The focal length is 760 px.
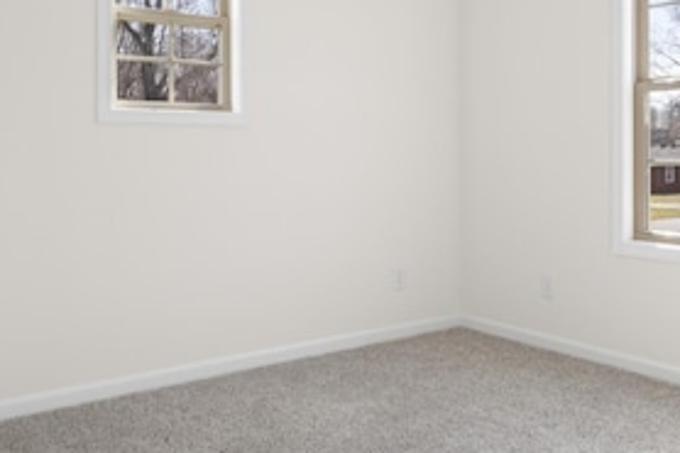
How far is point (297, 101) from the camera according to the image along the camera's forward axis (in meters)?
4.03

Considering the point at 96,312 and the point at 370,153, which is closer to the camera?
the point at 96,312

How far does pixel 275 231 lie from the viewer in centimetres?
402

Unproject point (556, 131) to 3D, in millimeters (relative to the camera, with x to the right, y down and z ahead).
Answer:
(1189, -525, 4012)

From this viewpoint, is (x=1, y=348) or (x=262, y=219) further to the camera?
(x=262, y=219)

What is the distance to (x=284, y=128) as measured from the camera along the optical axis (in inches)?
157

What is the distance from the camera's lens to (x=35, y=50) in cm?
328

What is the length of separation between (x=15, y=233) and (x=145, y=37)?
106cm

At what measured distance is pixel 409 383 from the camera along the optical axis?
3663 mm

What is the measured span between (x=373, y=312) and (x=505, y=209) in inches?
38.3

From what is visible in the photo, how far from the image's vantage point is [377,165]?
4.37 m

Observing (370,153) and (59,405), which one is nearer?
(59,405)

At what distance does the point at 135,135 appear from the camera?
356 cm

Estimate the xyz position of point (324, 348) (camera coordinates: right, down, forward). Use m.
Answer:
(-0.07, 0.64, 4.21)

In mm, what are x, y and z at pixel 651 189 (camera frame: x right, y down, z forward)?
(1572, -188, 3680)

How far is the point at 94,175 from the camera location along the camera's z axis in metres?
3.47

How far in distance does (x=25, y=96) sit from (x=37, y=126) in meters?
0.13

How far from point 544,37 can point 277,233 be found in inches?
71.0

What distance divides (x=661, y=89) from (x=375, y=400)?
202 cm

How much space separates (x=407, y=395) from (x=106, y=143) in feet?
5.79

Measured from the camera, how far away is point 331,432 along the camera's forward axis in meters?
3.08
